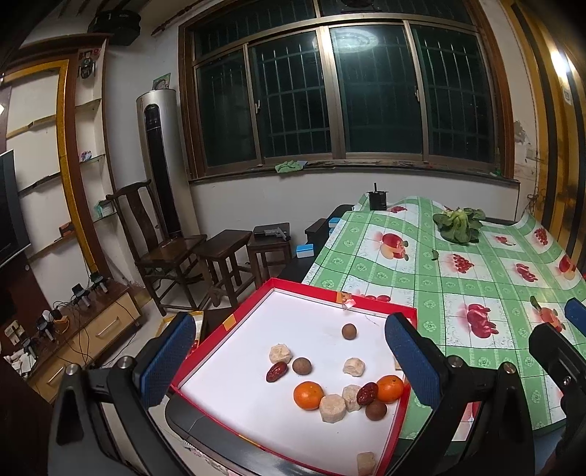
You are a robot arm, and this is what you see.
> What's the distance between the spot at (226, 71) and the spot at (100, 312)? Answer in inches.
roughly 82.9 in
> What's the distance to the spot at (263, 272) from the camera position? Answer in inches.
roughly 62.5 in
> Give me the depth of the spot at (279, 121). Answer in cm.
roughly 163.2 cm
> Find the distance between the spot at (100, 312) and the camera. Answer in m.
roughly 1.036 m
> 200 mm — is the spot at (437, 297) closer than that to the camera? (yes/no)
no
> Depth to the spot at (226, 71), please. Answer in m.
roughly 1.469 m
